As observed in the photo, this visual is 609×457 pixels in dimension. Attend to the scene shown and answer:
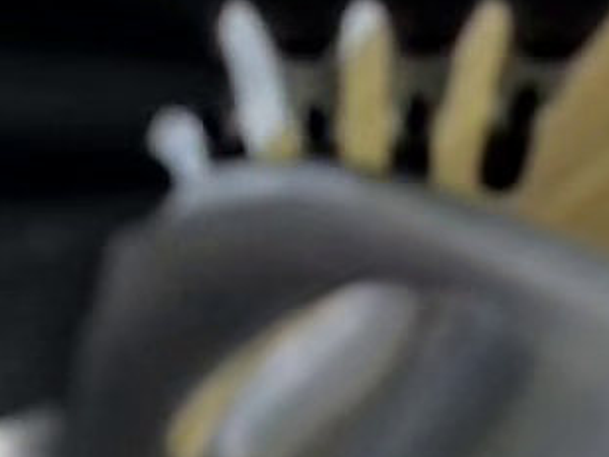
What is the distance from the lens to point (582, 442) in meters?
0.102

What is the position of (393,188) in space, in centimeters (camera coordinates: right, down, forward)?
(1.4, -0.6, 9.7)

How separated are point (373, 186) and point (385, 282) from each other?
0.021m

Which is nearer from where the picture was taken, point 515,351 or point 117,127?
point 117,127

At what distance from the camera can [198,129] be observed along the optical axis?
73 mm

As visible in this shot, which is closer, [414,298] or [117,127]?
[117,127]

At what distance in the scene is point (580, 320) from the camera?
0.330 feet

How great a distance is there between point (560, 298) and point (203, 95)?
6.4 cm

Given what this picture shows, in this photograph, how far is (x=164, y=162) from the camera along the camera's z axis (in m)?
0.075

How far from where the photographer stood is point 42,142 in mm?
68

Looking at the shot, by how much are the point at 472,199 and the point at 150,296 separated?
0.189 feet

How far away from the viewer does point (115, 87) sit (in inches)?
2.68

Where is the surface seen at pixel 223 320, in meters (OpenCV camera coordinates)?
(-0.015, 0.017, 0.119)

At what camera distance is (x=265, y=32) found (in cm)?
8.4

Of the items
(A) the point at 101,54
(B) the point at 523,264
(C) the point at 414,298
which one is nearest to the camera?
(A) the point at 101,54

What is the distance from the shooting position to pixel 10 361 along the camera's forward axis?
0.254ft

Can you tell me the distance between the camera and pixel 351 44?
95 millimetres

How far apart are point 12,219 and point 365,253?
1.97 inches

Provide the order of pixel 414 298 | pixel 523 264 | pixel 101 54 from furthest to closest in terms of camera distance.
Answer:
pixel 414 298 → pixel 523 264 → pixel 101 54

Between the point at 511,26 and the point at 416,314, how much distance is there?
0.065 meters

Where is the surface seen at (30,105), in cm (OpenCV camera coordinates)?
(-2.6, -1.2, 6.6)

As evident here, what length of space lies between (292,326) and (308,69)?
68 millimetres
